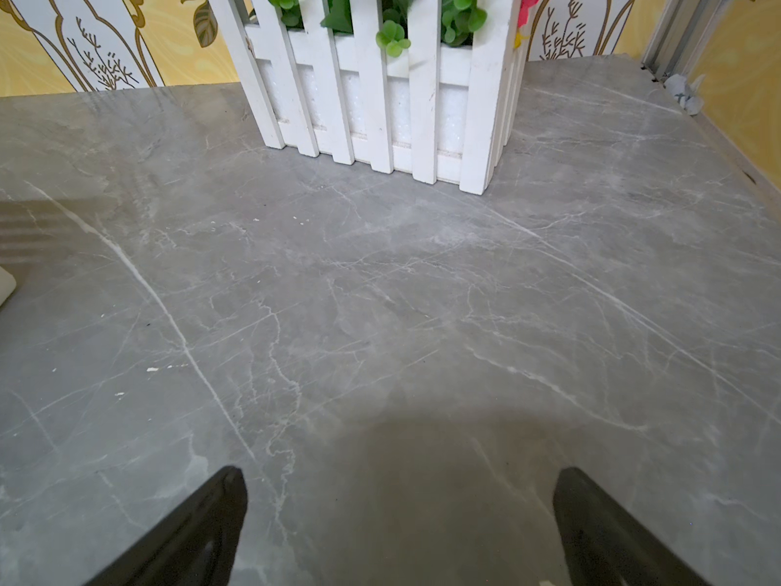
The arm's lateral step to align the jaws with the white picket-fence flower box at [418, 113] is 1.4 cm right.
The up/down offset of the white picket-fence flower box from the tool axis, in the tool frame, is 9.1 cm up.
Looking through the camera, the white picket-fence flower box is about 22.0 cm away.
